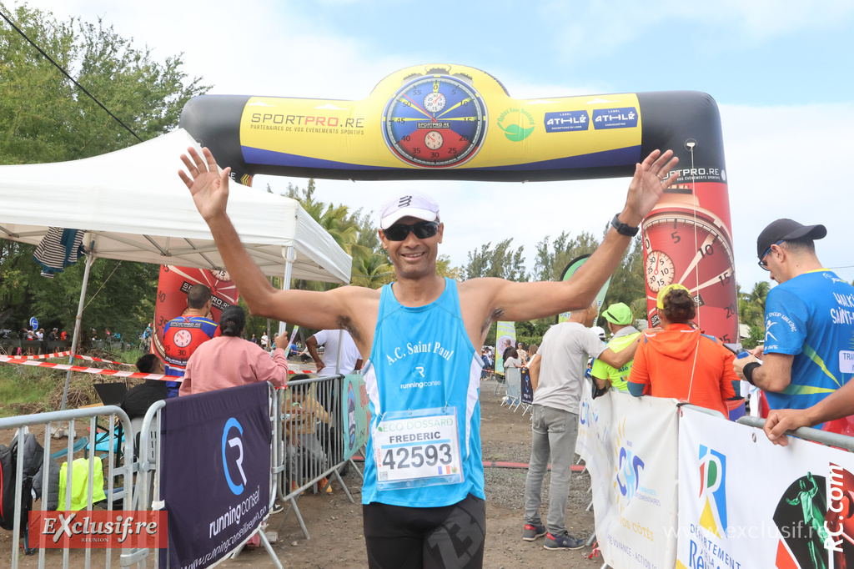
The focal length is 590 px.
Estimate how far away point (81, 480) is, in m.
3.672
